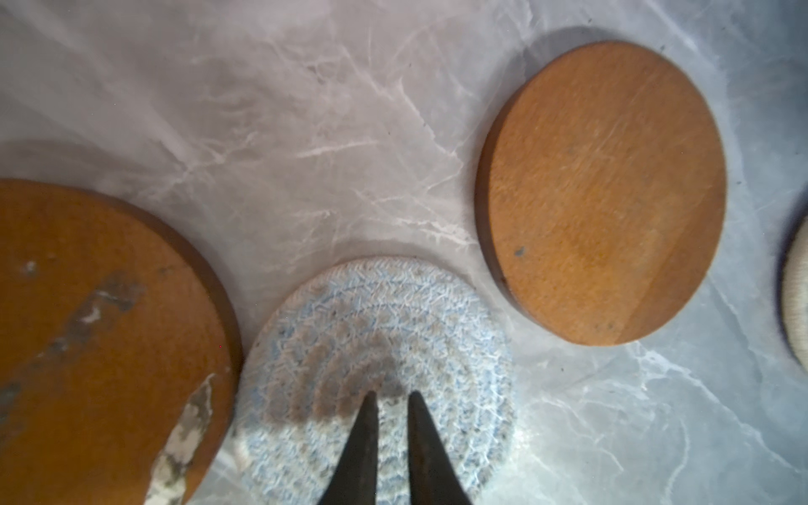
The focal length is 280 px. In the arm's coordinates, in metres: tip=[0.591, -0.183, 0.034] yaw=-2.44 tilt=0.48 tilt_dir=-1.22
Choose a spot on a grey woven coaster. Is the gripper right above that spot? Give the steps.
Grey woven coaster: pixel (385, 325)
Where the gripper would land: (387, 398)
Gap right in the picture: about -0.001 m
Gap up in the picture: about 0.025 m
Picture right, in the arm's axes = (cos(yaw), sin(yaw)) = (cos(-2.44), sin(-2.44)) = (-0.764, -0.645)
Picture up, in the arm's axes = (-sin(yaw), cos(yaw)) = (0.645, -0.764)
Move = gap right * picture right + gap up * picture up = -0.001 * (-0.764, -0.645) + 0.025 * (0.645, -0.764) = (0.017, -0.018) m
Goal = tip + move = (0.591, -0.183) + (0.017, -0.018) = (0.608, -0.201) m
Length of the move = sqrt(0.017^2 + (-0.018)^2) = 0.025 m
Lined up (within 0.02 m)? 0.025 >= 0.02, so no
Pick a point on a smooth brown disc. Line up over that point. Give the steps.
Smooth brown disc: pixel (602, 197)
Where the gripper would land: (387, 398)
Gap right in the picture: about 0.083 m
Gap up in the picture: about 0.069 m
Picture right, in the arm's axes = (cos(yaw), sin(yaw)) = (cos(-2.44), sin(-2.44)) = (-0.764, -0.645)
Picture up, in the arm's axes = (-sin(yaw), cos(yaw)) = (0.645, -0.764)
Move = gap right * picture right + gap up * picture up = 0.083 * (-0.764, -0.645) + 0.069 * (0.645, -0.764) = (-0.019, -0.106) m
Goal = tip + move = (0.591, -0.183) + (-0.019, -0.106) = (0.572, -0.289) m
Length of the move = sqrt((-0.019)^2 + (-0.106)^2) = 0.108 m
Lined up already (within 0.02 m)? 0.108 >= 0.02, so no
